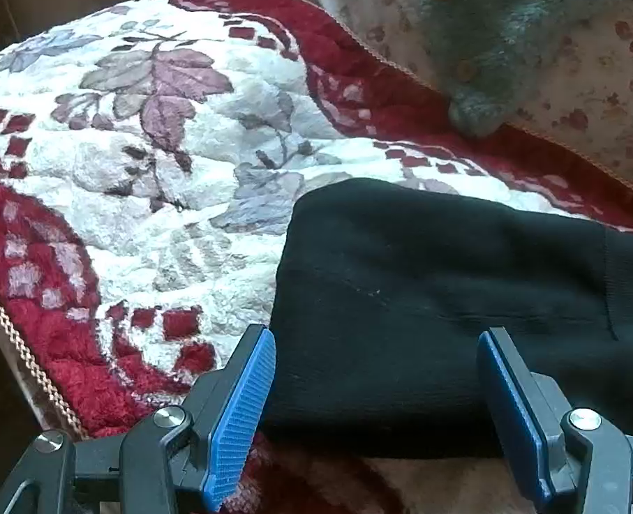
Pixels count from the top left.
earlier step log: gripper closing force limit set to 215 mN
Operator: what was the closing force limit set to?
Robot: 215 mN
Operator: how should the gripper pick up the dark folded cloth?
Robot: Pinch through all the folded layers and lift slowly so it doesn't unfold.
Operator: Check whether the distance from the camera to the surface at <402, 203> is below 54 centimetres. Write 1 for yes and 0 for no.
Robot: 1
Operator: How much distance separates the camera from the black pants at <470, 307>? Measure in cm. No need to be exact. Spell it out.
Robot: Twenty centimetres.
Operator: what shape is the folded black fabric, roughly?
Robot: roughly rectangular, rounded corner
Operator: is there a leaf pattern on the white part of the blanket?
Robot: yes, there is
Operator: What's the camera depth reading for the surface at <382, 231>? Measure in cm. No need to be exact. Spell it out.
Robot: Twenty-two centimetres.
